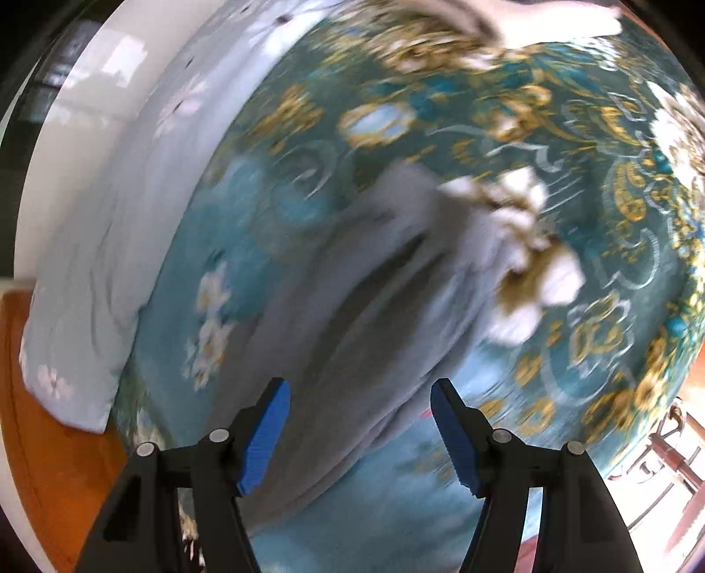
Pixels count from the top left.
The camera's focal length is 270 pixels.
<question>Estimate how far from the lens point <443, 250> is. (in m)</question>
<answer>Estimated at 0.202 metres.</answer>
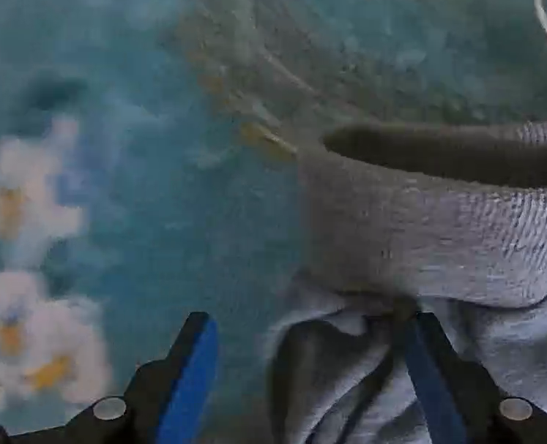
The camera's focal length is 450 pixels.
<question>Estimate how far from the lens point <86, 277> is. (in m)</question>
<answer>Estimated at 0.198 metres.</answer>
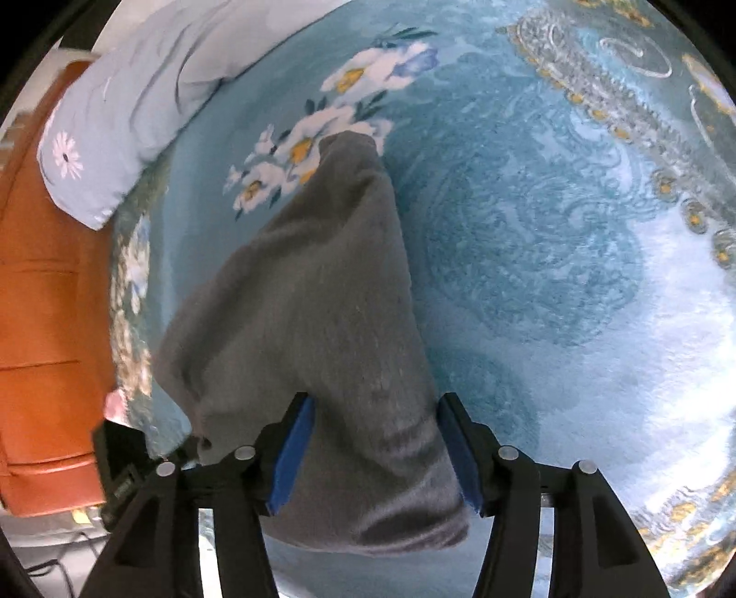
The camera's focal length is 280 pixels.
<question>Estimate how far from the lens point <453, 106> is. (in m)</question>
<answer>Estimated at 0.147 metres.</answer>
